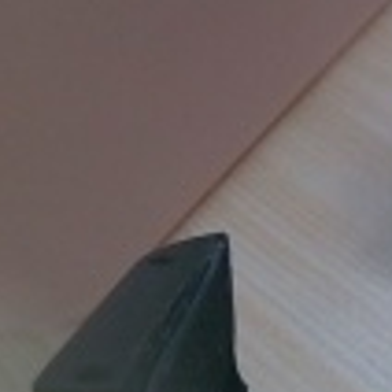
Could you estimate how far the surface at (179, 53) is from the camera? Roughly is fine.

16 cm

Camera-to-surface at (305, 197) range? Roughly is fine.

20 cm

Need depth of the surface at (42, 345) from the camera. Roughly is fine.

20 cm

